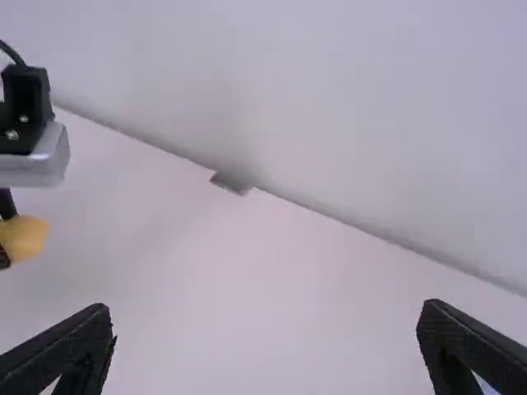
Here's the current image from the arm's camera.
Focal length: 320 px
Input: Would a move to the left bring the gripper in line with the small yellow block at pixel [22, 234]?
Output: Yes.
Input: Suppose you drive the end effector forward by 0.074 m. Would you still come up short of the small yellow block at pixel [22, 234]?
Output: Yes.
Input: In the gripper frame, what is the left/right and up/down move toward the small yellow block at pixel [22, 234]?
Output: Left: 0.189 m; down: 0.058 m.
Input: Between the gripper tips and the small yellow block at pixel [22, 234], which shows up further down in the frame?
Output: The gripper tips.
